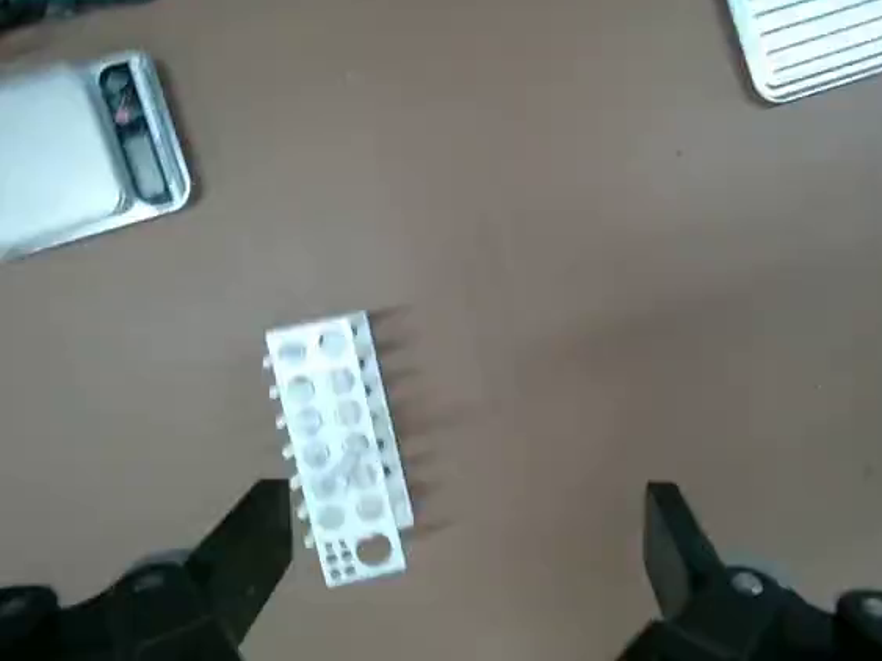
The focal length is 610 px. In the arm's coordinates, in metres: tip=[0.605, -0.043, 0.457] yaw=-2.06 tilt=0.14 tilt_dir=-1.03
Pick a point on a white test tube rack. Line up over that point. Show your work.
White test tube rack: pixel (337, 448)
Spot straight below the gripper: (470, 340)
Offset right in the image ≈ -0.112 m
Offset up in the image ≈ -0.081 m
Image right, in the arm's axes = (cos(yaw), sin(yaw)) = (cos(-2.06), sin(-2.06)) = (-0.470, -0.883)
Image up, in the arm's axes = (-sin(yaw), cos(yaw)) = (0.883, -0.470)
Move = offset right * image right + offset up * image up = -0.112 * (-0.470, -0.883) + (-0.081) * (0.883, -0.470) = (-0.019, 0.137) m
New position = tip + move = (0.605, -0.043) + (-0.019, 0.137) = (0.586, 0.094) m
Distance to move = sqrt((-0.019)^2 + 0.137^2) = 0.138 m
Lined up to begin with (within 0.02 m)? 0.138 >= 0.02, so no
